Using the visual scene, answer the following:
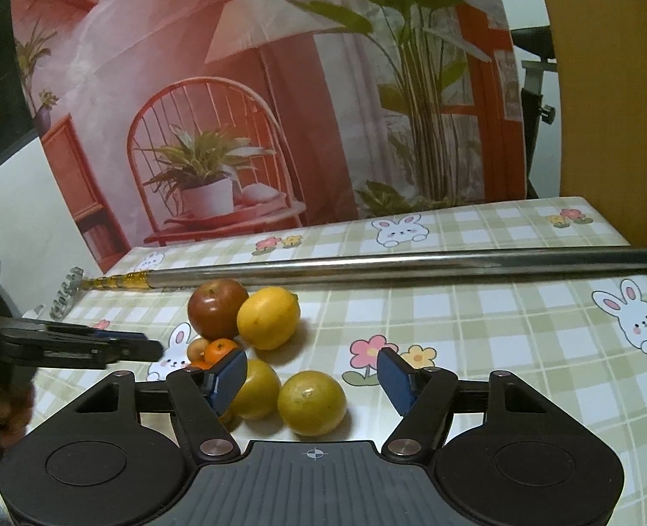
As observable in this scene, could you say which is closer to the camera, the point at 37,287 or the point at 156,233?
the point at 156,233

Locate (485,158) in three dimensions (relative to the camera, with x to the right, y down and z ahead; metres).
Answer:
(0.334, -0.219, 0.576)

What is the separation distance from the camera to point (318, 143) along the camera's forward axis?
623 millimetres

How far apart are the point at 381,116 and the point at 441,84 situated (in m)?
0.14

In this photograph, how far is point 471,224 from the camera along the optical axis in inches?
15.78

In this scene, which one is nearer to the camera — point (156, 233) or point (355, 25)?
point (355, 25)

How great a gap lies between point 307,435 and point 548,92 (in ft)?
3.15

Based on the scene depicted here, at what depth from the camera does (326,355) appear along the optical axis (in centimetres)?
27.5

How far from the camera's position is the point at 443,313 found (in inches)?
10.96

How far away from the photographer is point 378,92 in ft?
1.80

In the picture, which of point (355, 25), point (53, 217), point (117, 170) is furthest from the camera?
point (53, 217)

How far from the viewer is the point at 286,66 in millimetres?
537

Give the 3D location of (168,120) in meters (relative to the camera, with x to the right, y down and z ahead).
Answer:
(-0.346, -0.328, 0.612)

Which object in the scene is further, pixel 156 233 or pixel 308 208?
pixel 156 233

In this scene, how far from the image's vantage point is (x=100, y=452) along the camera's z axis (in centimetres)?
4.3

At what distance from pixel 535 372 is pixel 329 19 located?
628 millimetres

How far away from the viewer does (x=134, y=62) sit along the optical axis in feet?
1.74

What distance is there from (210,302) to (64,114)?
31.92 inches

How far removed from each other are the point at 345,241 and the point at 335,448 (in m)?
0.39

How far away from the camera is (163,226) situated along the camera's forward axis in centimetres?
77.7

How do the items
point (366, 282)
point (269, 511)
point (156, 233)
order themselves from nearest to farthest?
1. point (269, 511)
2. point (366, 282)
3. point (156, 233)

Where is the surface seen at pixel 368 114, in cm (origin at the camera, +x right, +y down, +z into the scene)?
(8.9, -29.2, 57.8)

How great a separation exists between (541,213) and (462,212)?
0.408 ft
